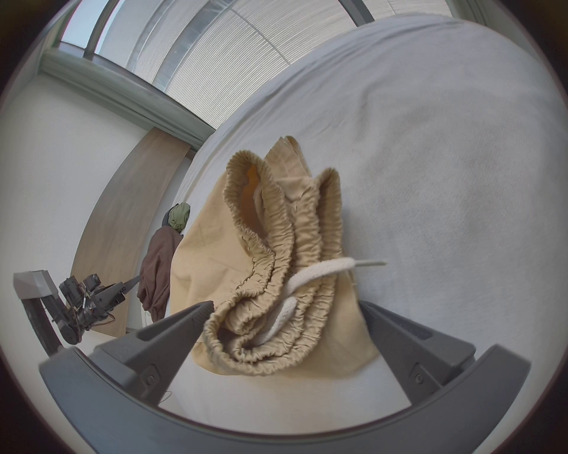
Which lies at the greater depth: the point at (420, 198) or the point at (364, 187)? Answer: the point at (364, 187)
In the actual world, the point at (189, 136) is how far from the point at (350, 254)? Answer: 1495 millimeters
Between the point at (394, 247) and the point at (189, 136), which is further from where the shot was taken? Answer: the point at (189, 136)
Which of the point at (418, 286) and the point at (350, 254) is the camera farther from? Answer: the point at (350, 254)
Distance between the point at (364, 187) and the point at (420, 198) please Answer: 42 millimeters
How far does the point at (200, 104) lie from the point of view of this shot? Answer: 915 millimeters
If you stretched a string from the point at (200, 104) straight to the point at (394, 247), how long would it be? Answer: 1474 millimeters
